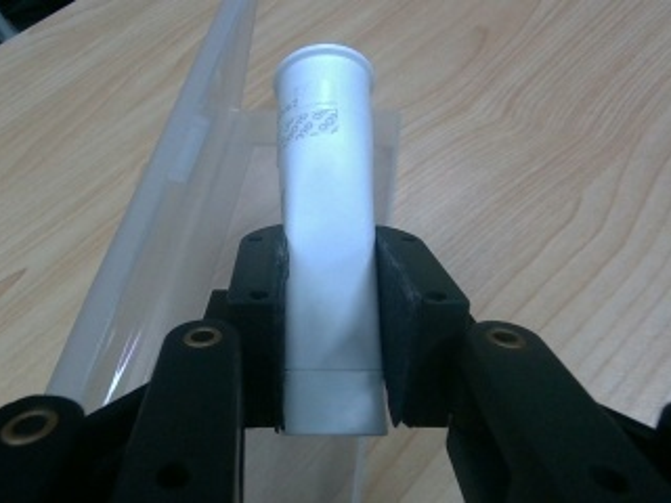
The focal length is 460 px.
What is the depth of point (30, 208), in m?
0.223
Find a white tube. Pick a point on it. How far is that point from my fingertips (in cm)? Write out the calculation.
Where the fingertips would meet: pixel (326, 277), depth ≈ 11.2 cm
White tube: pixel (323, 242), depth ≈ 9.5 cm
Ahead = object depth - fingertip depth = 9.5 - 11.2 = -1.7 cm
Right of the fingertips ≈ -0.2 cm
Down from the fingertips ≈ -0.8 cm
Straight-line distance = sqrt(ahead^2 + right^2 + down^2) = sqrt((-1.7)^2 + (-0.2)^2 + (-0.8)^2) = 1.9 cm
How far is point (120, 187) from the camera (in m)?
0.220
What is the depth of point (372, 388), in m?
0.087
